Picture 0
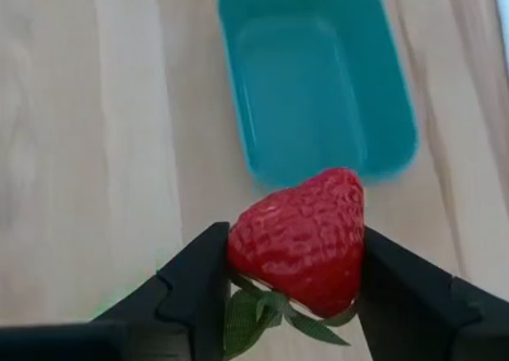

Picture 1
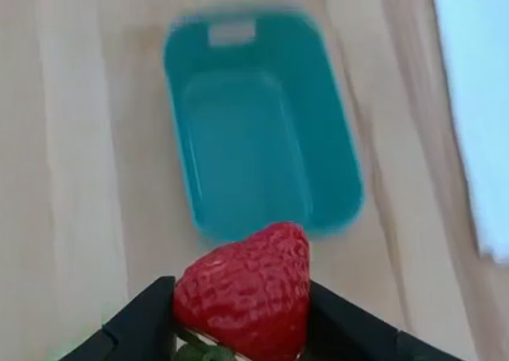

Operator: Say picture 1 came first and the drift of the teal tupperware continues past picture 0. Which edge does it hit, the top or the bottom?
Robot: the top
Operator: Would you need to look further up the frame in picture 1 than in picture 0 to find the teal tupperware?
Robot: no
